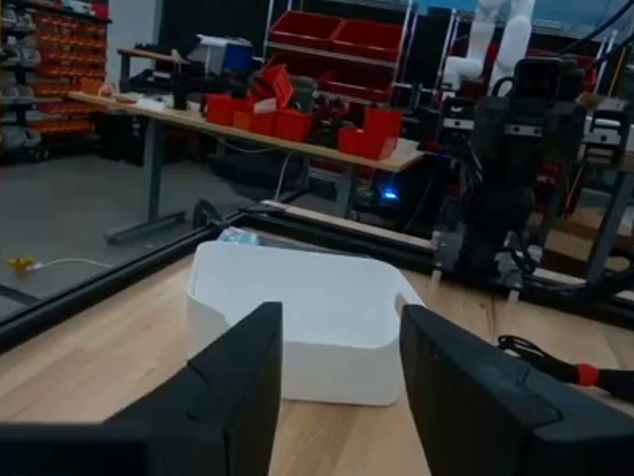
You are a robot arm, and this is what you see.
* **pixel (373, 8) camera range:** 12.2 ft
* **far object pixel (407, 95) vs pixel (625, 279):** pixel (407, 95)
* **pixel (230, 22) camera distance:** 14.1 ft
* **3D distance between pixel (5, 217) and pixel (230, 22):** 8.3 ft
